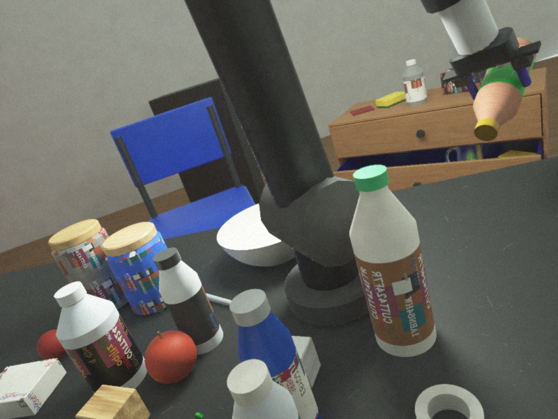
Question: I want to know how far the bottle at (272, 348) is from the camera. (Unit: m)
Answer: Maybe 0.308 meters.

Question: Let me check the distance from the ball at (50, 346) to the box at (28, 387). (Unit: m)
Answer: It's about 0.074 meters.

Question: Estimate the distance that separates the bottle at (272, 348) and the point at (91, 364). (Unit: m)
Answer: roughly 0.259 meters

Question: Which is at less depth: the point at (236, 134) or the ball at (50, 346)?
Answer: The ball at (50, 346) is closest.

Question: Camera distance of the box at (28, 387) (m)?
Answer: The depth is 0.496 meters.

Question: Distance between the point at (268, 328) and the point at (450, 2) please
(Unit: m)
Answer: Close to 0.453 meters.

Question: Say whether the point at (268, 328) sits closer to the lens than the point at (55, 337) does.
Answer: Yes.

Question: Can you tell me which is farther away, the point at (450, 2) or the point at (365, 157)?
Answer: I'd go with the point at (365, 157).

